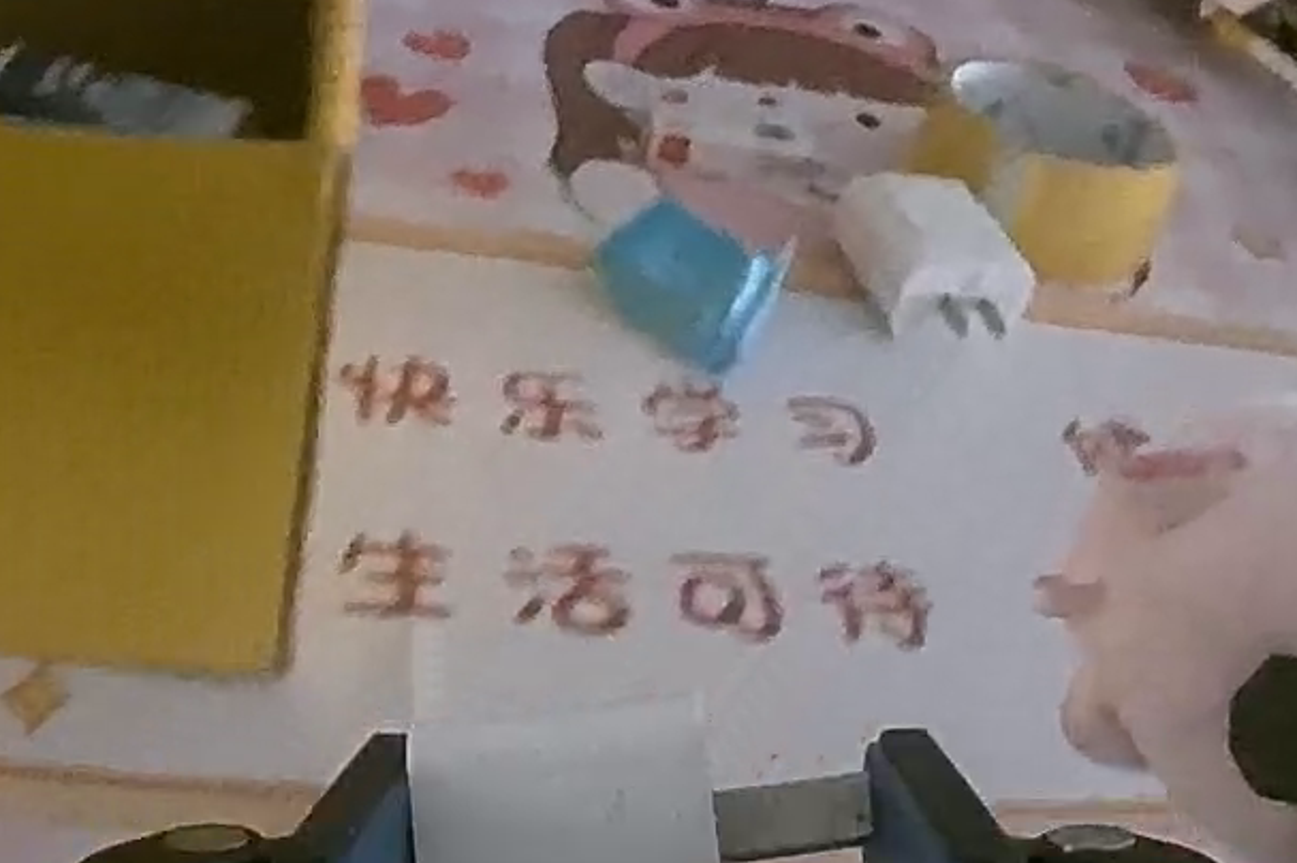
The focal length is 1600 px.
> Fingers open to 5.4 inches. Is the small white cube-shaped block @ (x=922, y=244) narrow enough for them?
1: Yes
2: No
1
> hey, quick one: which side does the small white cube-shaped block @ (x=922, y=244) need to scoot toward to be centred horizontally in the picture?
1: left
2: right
1
